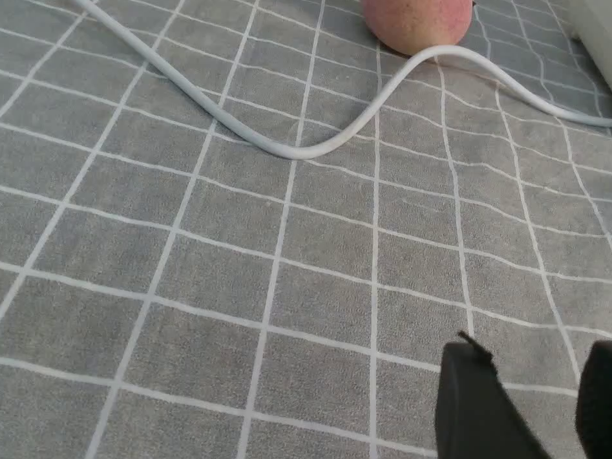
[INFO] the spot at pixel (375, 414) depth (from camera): 0.218 metres.
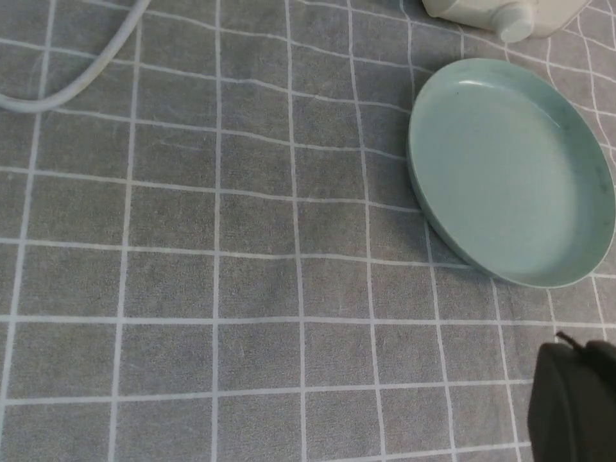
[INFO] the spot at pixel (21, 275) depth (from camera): 0.287 metres.
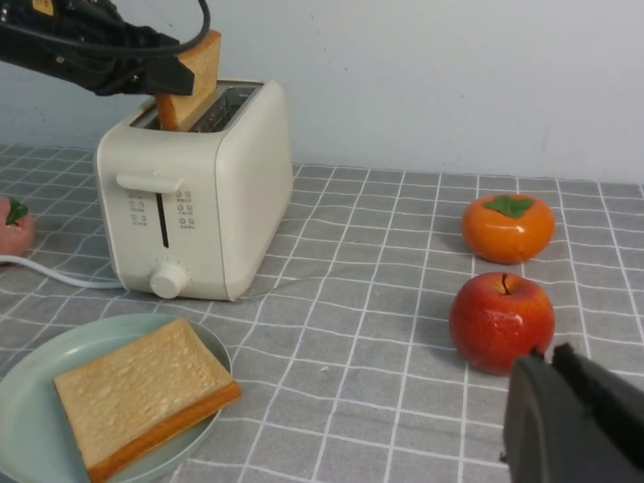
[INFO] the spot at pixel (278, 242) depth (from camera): 0.700 metres.
